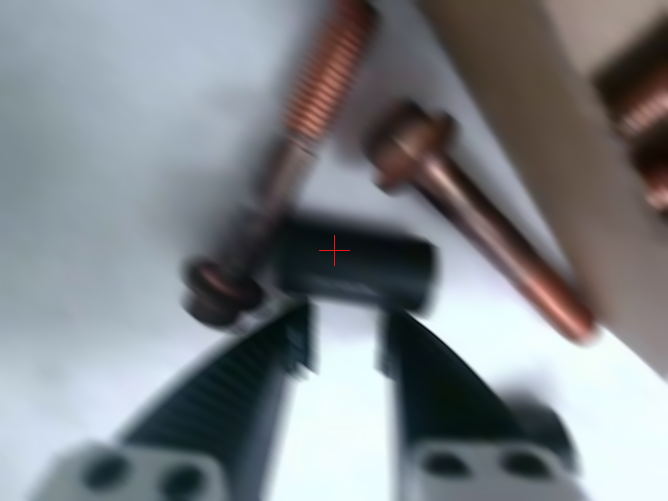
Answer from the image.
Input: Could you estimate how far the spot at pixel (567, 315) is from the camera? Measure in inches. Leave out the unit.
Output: 4.8
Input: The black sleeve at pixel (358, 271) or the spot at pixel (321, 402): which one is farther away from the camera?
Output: spot at pixel (321, 402)
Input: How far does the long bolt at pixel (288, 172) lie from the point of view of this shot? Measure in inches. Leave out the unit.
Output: 4.2
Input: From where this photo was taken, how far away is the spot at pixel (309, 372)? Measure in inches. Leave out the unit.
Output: 5.3
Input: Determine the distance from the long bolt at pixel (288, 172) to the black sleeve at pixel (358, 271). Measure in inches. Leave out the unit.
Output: 1.1
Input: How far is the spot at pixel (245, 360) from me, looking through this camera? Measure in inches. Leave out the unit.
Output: 4.3
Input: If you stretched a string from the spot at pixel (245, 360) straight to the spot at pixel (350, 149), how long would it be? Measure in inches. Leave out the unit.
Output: 2.2
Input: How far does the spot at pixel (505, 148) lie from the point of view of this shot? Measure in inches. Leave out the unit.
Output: 4.4
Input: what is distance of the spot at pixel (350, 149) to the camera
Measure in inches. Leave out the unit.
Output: 4.4
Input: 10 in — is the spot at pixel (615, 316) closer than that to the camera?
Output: Yes
